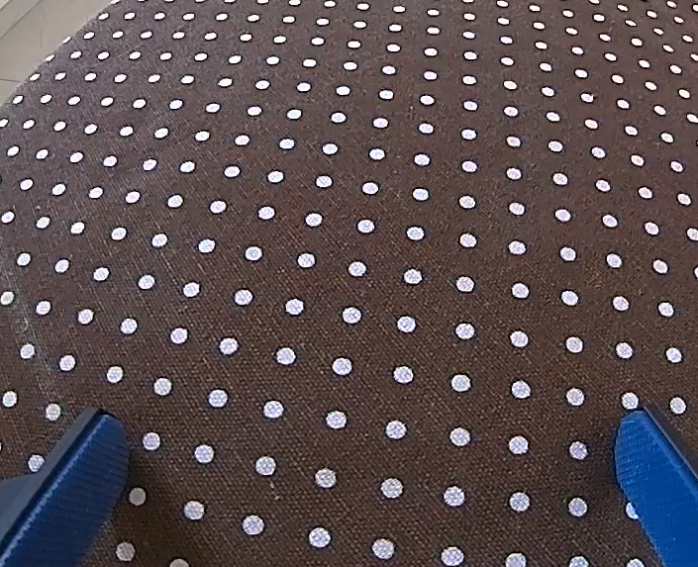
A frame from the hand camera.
<question>Is the surface at (185, 336) nearer than 200 millimetres to the camera or not?</question>
<answer>yes</answer>
<question>Which sits further from the lens, the surface at (1, 218) or the surface at (0, 433)?</question>
<answer>the surface at (1, 218)</answer>
<question>Depth reading at the surface at (391, 17) in mm?</question>
<answer>186 millimetres</answer>
<question>How much distance separates the camera from the surface at (350, 291) in mm?</question>
<answer>130 millimetres</answer>
<question>Checking: how far is the surface at (106, 164) from my camera right now in mm?</question>
<answer>153 millimetres</answer>
<question>Say the depth of the surface at (160, 113). Measure in mm.</question>
<answer>163 millimetres</answer>
